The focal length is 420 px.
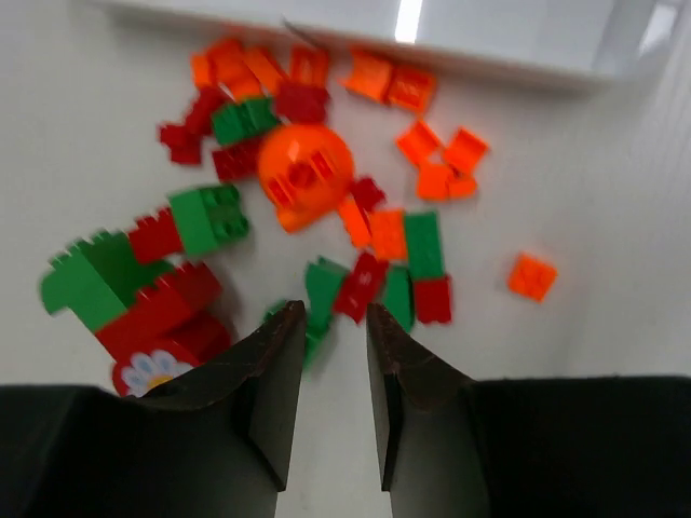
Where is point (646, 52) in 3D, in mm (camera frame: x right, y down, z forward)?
(115, -82, 162)

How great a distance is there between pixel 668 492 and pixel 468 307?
0.18 metres

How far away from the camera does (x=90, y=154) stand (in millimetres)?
254

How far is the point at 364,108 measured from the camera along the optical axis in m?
0.20

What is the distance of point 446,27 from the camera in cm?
17.8

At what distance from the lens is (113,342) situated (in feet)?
0.73

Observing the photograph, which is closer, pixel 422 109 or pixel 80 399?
pixel 80 399

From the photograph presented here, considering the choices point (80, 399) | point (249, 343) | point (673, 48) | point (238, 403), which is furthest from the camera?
point (673, 48)

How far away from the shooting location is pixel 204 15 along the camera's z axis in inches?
7.15

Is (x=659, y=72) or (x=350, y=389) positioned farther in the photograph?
(x=350, y=389)

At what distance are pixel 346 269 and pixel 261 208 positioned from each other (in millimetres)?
57

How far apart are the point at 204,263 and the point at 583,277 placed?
189 millimetres

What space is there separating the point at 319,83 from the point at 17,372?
320 millimetres

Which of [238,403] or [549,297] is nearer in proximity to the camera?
[238,403]

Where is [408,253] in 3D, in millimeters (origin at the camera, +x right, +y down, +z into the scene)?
(28, -6, 199)

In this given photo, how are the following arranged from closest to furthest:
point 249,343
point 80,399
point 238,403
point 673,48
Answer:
point 80,399 → point 238,403 → point 249,343 → point 673,48

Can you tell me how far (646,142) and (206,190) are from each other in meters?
0.19

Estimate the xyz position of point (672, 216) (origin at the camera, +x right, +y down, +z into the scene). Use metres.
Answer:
(0.134, -0.020, 0.173)

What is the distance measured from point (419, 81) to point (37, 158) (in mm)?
244

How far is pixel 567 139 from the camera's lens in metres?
0.18

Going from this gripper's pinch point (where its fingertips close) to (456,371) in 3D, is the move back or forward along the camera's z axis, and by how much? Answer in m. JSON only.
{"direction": "back", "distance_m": 0.065}

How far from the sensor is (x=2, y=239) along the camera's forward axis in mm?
293

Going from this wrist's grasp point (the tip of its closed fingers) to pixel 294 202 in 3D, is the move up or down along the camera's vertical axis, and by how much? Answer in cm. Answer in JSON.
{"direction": "up", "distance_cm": 4.6}

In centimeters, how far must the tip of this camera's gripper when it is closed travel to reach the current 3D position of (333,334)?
8.6

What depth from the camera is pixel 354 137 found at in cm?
20.4

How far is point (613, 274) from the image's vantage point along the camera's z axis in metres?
0.18

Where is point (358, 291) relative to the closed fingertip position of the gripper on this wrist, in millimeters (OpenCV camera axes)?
(11, -3, 59)
